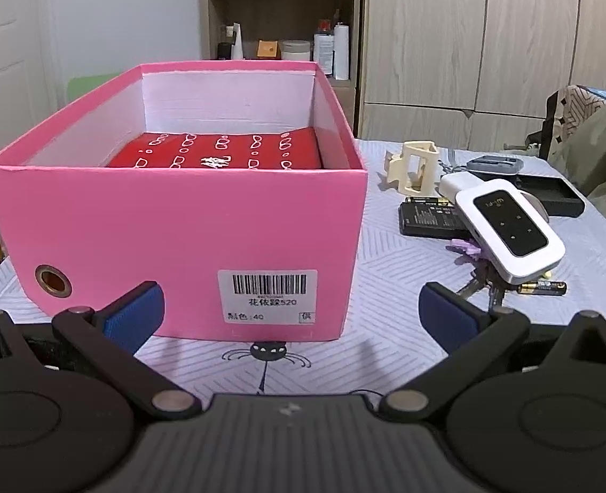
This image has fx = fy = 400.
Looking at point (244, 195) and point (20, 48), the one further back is point (20, 48).
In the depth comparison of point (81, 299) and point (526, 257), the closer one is point (81, 299).
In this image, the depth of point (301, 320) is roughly 223 millimeters.
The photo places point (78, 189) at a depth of 167 millimeters.
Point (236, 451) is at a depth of 53 millimeters.
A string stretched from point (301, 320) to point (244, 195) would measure 85 millimeters.
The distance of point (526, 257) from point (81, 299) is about 307 millimeters.
